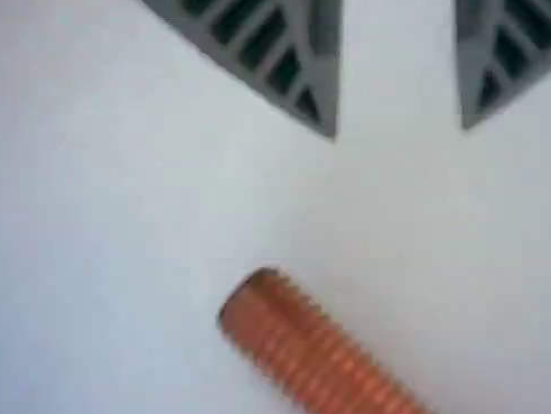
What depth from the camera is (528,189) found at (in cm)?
13.2

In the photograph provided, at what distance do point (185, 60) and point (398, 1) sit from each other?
0.056 m

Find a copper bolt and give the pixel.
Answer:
(345, 384)

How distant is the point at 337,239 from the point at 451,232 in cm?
3.1

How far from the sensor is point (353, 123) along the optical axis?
5.24 inches

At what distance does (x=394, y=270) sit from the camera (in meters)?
0.138

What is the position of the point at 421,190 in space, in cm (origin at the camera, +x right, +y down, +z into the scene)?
(3.9, -0.4, 13.4)

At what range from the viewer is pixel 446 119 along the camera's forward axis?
0.430ft

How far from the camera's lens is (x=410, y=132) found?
5.21 inches

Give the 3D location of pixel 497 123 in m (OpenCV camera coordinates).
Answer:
(0.057, -0.021, 0.130)

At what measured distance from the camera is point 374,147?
0.438 ft

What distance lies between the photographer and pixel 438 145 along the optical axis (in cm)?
13.2

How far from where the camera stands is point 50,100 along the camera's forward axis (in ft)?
0.453
